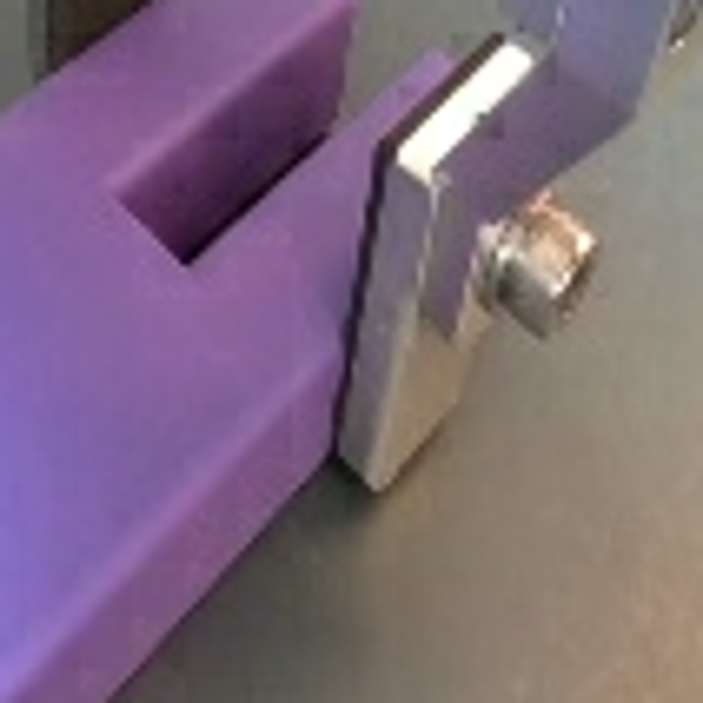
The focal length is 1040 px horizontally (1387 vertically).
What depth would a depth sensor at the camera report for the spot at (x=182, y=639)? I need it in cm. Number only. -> 12.5
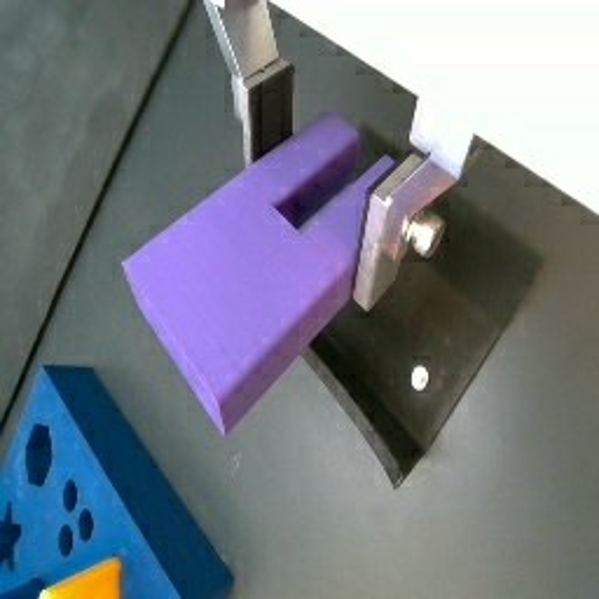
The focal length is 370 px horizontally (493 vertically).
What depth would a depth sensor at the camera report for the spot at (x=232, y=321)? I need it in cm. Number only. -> 11.8
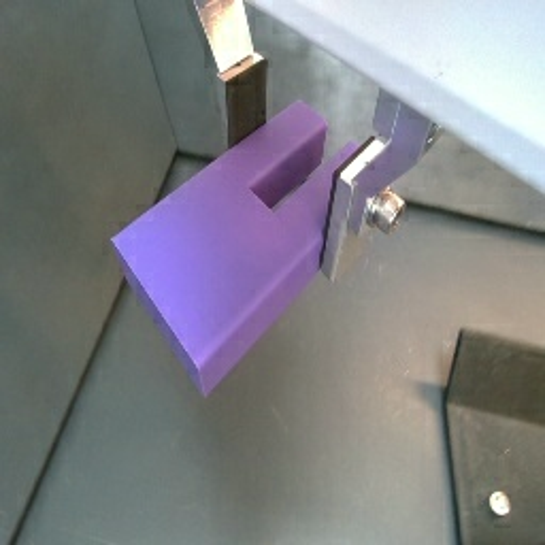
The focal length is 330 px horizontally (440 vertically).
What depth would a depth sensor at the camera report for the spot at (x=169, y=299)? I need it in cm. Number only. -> 11.9
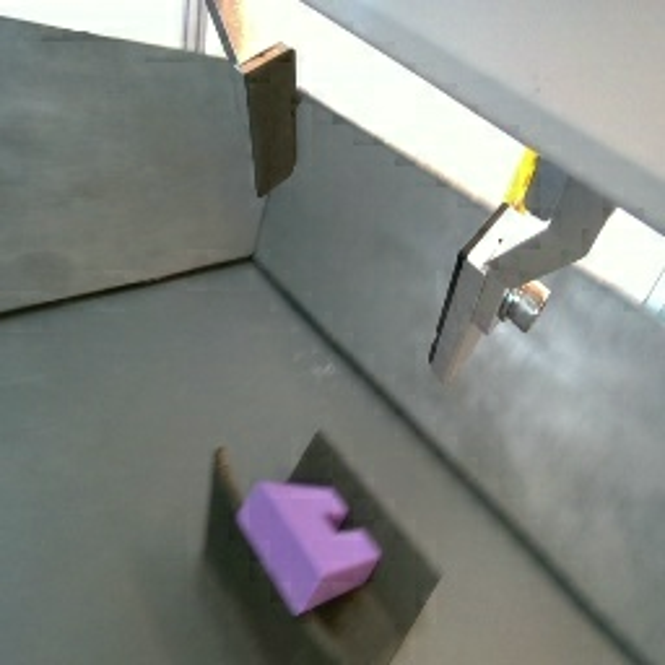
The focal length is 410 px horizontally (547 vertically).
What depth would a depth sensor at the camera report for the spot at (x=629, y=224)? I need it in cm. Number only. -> 45.5
